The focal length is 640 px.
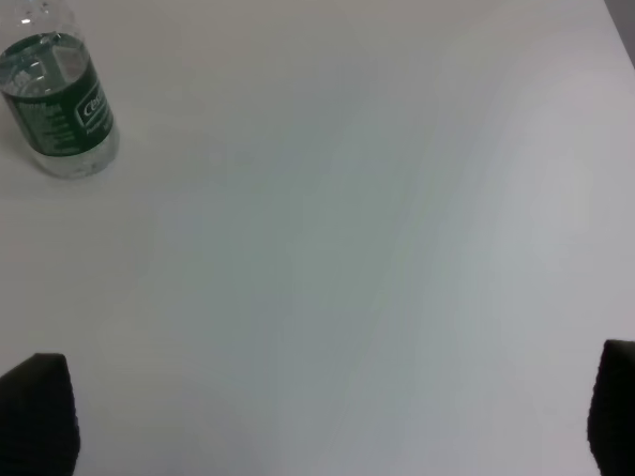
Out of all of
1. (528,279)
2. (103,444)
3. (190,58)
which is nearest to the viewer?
(103,444)

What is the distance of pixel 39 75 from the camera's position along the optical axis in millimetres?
380

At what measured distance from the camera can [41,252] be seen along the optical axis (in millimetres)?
406

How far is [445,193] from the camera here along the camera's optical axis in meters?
0.44

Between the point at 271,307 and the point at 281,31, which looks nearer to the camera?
the point at 271,307

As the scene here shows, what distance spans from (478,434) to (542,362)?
0.06 meters

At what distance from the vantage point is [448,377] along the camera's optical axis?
0.36 m

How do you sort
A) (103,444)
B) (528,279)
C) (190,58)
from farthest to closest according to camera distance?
1. (190,58)
2. (528,279)
3. (103,444)

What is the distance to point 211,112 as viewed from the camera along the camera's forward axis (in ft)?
1.59

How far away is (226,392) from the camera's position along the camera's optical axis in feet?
1.16

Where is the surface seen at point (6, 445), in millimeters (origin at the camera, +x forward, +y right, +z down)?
(94, -45, 30)

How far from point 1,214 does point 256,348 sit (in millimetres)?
196

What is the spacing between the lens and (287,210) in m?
0.43

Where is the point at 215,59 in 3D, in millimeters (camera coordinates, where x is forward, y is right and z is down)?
(521, -81, -143)

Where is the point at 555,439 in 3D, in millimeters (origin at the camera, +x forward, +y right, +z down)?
(340, 125, 106)

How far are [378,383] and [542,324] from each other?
105mm

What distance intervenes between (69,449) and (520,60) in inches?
19.42

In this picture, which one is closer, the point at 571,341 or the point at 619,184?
the point at 571,341

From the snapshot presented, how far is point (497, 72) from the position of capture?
0.52 m

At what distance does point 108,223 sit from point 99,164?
0.05 m

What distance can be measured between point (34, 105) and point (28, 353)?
0.480 ft

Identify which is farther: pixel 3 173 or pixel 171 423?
pixel 3 173

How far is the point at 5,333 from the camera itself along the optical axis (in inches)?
14.66
